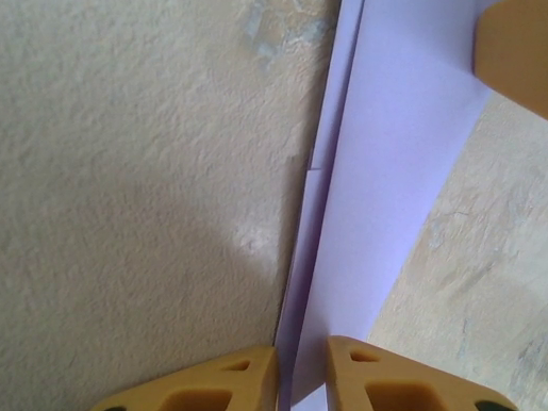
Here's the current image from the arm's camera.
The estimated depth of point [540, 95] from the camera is 75 millimeters.
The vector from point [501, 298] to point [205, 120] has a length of 159 millimeters.
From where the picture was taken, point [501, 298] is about 172 millimeters away.
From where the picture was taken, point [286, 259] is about 88 millimeters away.
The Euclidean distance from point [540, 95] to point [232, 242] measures 64 millimeters.
